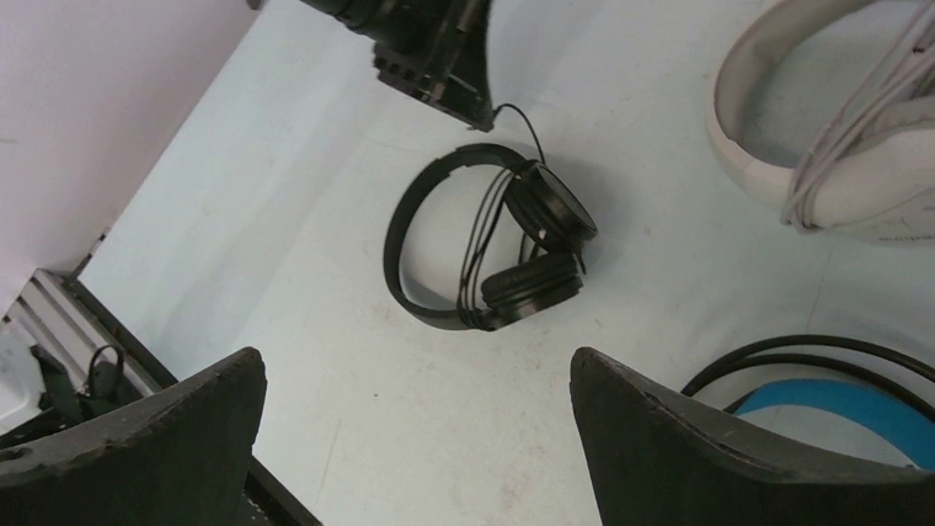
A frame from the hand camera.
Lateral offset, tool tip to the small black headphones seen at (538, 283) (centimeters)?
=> 8 cm right, approximately.
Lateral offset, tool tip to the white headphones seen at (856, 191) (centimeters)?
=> 24 cm right, approximately.
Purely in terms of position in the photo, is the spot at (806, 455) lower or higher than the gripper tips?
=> In the photo, the spot at (806, 455) appears lower than the gripper tips.
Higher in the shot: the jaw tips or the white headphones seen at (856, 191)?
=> In the shot, the white headphones seen at (856, 191) appears higher than the jaw tips.
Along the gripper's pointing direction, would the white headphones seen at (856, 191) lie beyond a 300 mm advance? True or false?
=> false
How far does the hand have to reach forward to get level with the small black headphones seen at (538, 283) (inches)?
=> 6 in from the fingertips.
